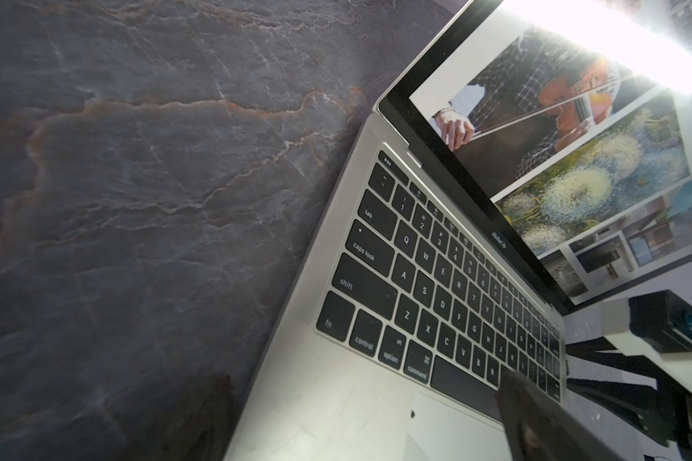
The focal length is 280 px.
<question>What is the distance between the camera and the laptop in cm?</question>
<answer>16.6 cm</answer>
<question>Is the laptop left or right of the gripper, and by how much in cm?</question>
<answer>4.1 cm right</answer>
